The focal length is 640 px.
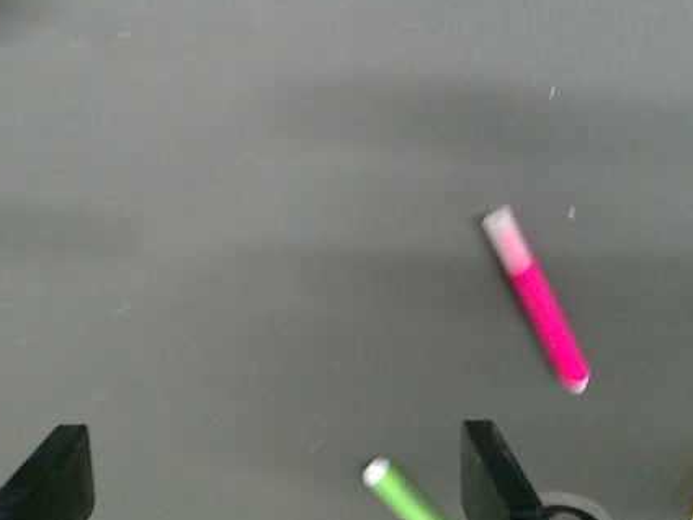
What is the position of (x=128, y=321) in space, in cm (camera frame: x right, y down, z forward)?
(-13.5, 3.8, 38.9)

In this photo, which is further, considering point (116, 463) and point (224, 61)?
point (116, 463)

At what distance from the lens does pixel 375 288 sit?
0.383 metres

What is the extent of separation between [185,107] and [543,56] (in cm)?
19.0

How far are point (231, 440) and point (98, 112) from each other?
23.0cm

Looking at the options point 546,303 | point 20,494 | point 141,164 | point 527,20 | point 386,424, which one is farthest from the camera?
point 386,424

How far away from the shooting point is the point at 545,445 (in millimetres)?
437

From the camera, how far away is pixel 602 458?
1.453 feet

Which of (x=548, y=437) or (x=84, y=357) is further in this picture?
(x=548, y=437)

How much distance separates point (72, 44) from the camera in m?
0.317

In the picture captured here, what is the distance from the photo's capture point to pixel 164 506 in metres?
0.454

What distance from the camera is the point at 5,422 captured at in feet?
1.380

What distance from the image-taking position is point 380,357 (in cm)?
40.4

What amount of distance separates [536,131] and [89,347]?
0.979ft

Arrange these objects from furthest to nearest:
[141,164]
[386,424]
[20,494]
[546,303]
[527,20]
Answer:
[386,424] > [546,303] > [141,164] > [527,20] > [20,494]

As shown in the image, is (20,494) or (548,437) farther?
(548,437)

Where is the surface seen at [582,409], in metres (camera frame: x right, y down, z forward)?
(0.153, 0.097, 0.424)

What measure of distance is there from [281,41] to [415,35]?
0.069 m

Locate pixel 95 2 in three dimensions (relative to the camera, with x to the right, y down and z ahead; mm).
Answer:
(-127, -131, 308)

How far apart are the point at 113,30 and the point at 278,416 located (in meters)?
0.257

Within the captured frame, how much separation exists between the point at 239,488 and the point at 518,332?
0.220 m

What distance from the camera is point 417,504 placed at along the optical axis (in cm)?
45.1

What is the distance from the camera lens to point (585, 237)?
0.372 m
